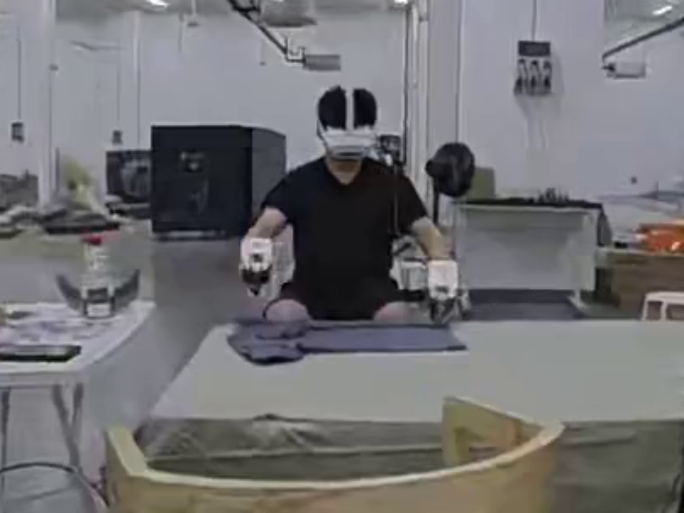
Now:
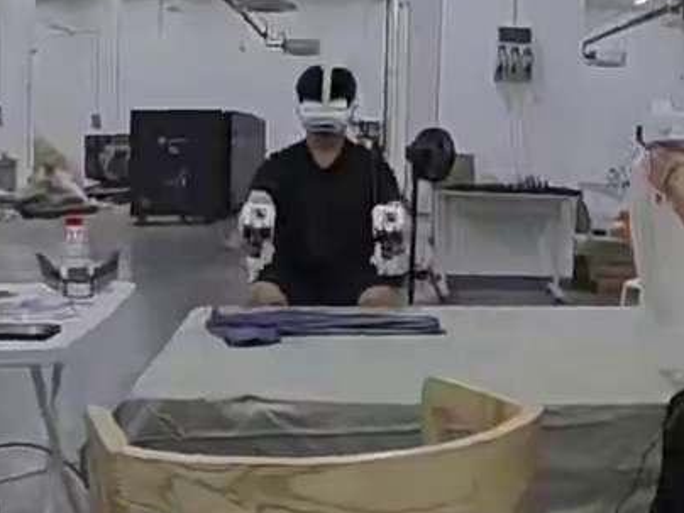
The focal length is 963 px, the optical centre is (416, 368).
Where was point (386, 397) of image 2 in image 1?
[407, 415]
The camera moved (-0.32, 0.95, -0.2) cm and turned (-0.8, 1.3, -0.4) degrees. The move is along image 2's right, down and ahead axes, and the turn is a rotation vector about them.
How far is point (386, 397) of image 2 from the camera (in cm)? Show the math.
In image 1: (407, 415)
Lens distortion: small
With the camera's turn undone = (407, 415) rotated by (0.8, -1.3, 0.4) degrees = (385, 401)
Shift in y = 401 − 397 = 4 px, too small to triangulate
Depth by eye ≈ 202.8 cm
